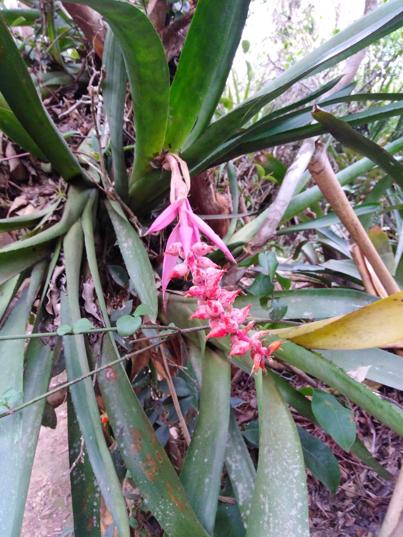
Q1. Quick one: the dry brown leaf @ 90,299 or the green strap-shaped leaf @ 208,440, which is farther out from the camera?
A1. dry brown leaf

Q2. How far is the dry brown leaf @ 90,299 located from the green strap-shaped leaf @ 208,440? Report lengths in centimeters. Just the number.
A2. 26.6

